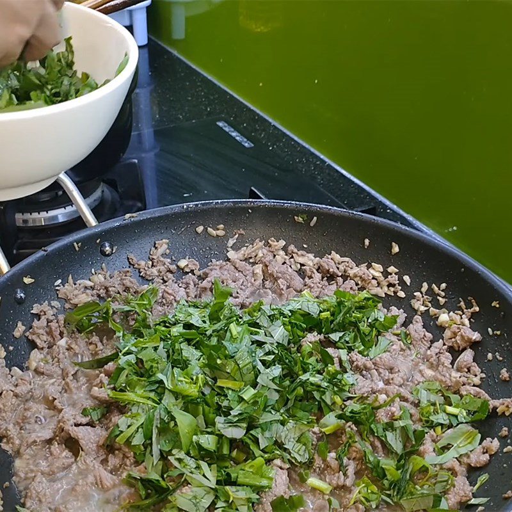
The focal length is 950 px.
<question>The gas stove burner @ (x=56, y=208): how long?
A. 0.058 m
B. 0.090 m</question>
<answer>B. 0.090 m</answer>
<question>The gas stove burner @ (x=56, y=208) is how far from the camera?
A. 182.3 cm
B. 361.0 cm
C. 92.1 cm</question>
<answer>C. 92.1 cm</answer>
